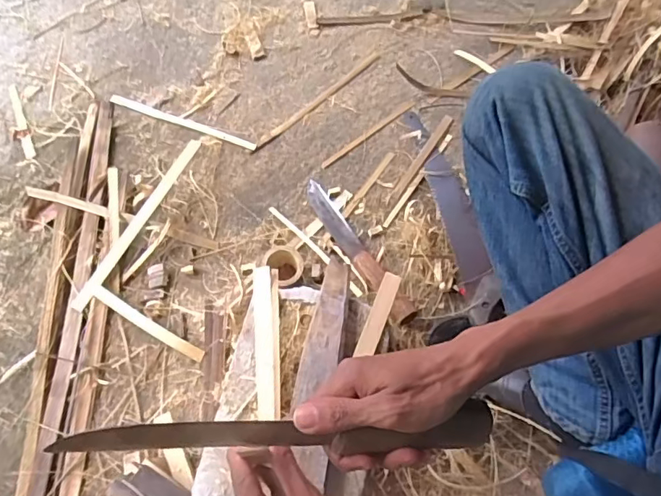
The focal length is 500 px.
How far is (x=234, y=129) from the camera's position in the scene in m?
0.953

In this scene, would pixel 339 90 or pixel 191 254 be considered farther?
pixel 339 90

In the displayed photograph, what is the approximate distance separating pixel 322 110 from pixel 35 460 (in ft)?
2.404

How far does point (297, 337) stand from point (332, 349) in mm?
64

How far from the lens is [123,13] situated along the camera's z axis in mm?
1124

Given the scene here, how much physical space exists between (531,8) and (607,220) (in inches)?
29.79

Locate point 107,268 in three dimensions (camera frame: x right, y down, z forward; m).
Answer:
(-0.359, 0.033, 0.804)

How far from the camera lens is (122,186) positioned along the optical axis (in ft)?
2.868

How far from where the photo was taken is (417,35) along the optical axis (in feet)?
3.401

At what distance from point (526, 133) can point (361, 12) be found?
73.8 cm

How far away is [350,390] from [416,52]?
33.34 inches

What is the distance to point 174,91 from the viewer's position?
1.008 metres

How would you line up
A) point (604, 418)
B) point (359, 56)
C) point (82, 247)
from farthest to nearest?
point (359, 56)
point (82, 247)
point (604, 418)

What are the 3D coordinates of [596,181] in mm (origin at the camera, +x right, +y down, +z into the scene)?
(246, -62, 463)

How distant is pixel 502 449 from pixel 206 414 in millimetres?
393

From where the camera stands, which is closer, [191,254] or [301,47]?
[191,254]

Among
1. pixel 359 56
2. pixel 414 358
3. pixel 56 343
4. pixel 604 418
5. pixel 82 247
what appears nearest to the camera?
pixel 414 358

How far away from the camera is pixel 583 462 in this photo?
1.646 ft

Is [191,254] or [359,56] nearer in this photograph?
[191,254]

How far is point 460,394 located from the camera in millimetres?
340

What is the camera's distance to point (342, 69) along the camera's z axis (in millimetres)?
1012

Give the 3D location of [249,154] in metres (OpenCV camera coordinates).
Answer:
(-0.150, -0.174, 0.926)

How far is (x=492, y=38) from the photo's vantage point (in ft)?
3.329
